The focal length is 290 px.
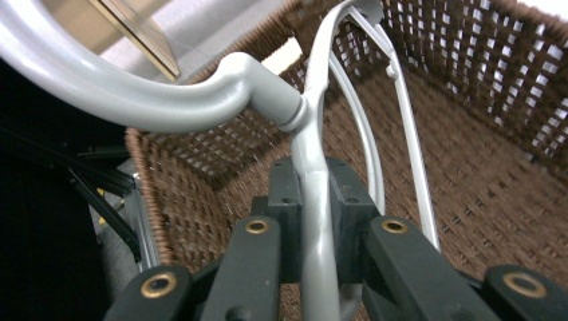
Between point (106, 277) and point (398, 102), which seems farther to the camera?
point (106, 277)

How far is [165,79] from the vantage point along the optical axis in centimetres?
163.5

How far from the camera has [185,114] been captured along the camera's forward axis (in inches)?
2.82

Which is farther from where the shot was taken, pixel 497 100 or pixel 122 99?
pixel 497 100

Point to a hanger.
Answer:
[315, 153]

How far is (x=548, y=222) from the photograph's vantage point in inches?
8.01

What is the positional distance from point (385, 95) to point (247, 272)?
0.892ft

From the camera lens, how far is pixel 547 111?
188 mm

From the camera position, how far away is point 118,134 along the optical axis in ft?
3.732

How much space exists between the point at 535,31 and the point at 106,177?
130.3cm

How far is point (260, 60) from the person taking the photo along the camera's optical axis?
0.256 m

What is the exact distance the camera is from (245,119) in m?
0.293

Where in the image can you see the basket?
[484,134]

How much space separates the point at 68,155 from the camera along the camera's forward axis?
1025 millimetres

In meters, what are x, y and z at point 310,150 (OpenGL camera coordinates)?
(0.009, 0.004, -0.100)

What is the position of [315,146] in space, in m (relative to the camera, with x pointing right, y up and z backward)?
(0.011, 0.005, -0.101)

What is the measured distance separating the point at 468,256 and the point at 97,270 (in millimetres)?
1065

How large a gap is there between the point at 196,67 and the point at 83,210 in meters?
0.888
